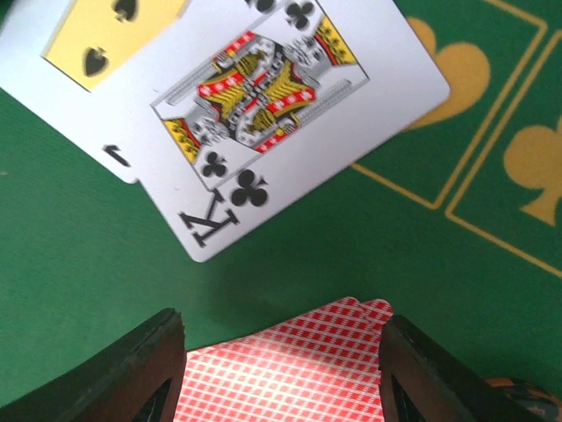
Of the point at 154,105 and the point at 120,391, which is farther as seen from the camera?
the point at 154,105

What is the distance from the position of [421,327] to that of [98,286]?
4.02 inches

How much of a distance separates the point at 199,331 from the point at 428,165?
85 millimetres

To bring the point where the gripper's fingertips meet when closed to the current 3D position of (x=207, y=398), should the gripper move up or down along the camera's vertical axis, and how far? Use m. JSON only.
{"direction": "down", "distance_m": 0.027}

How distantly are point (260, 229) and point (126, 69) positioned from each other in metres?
0.06

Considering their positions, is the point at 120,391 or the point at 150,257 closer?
the point at 120,391

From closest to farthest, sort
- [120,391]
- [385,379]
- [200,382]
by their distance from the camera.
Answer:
[120,391]
[385,379]
[200,382]

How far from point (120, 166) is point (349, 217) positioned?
72mm

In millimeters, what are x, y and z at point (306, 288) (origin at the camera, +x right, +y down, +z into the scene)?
(8, 23, 103)

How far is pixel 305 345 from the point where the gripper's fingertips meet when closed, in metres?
0.01

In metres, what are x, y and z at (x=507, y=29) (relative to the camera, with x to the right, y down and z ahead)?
(0.059, -0.047, 0.089)

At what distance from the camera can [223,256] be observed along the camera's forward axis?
0.346 ft

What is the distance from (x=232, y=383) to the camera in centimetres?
10.9

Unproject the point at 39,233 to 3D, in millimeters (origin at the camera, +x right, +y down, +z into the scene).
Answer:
(-80, 8, 113)

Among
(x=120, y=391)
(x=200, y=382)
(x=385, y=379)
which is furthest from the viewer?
(x=200, y=382)

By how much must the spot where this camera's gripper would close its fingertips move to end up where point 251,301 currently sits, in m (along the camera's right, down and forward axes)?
(-0.010, -0.006, 0.011)

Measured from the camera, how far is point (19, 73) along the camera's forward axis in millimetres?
108

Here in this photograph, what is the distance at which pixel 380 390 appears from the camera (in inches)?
3.65

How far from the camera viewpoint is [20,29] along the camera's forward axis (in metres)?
0.11

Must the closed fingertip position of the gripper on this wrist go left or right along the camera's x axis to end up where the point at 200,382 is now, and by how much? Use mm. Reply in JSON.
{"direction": "left", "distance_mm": 27}

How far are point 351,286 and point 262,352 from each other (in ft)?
0.11

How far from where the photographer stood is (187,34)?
10.0 centimetres

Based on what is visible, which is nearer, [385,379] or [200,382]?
[385,379]

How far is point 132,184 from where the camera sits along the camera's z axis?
0.350 feet

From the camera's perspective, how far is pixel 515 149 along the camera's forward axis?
9.2 centimetres

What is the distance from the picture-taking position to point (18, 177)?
0.367ft
